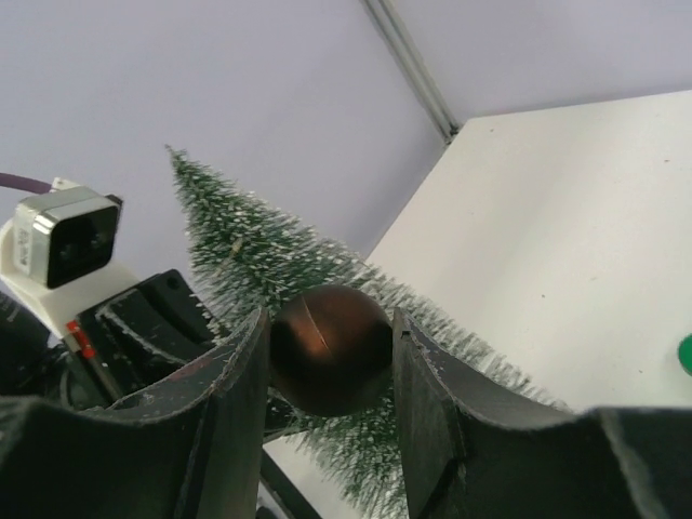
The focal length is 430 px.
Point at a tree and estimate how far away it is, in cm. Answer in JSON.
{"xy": [255, 256], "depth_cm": 18.9}
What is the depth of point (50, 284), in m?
0.207
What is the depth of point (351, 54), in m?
0.745
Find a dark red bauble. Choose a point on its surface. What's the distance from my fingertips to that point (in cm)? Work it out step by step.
Where the fingertips would meet: at (335, 320), depth ≈ 14.9 cm
Dark red bauble: at (330, 332), depth ≈ 13.6 cm
Forward = object depth - fingertip depth = 13.6 - 14.9 = -1.3 cm
Right of the fingertips ≈ -0.1 cm
Down from the fingertips ≈ 0.2 cm
Total distance = √(forward² + right² + down²) = √((-1.3)² + (-0.1)² + 0.2²) = 1.3 cm
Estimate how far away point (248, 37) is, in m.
0.640
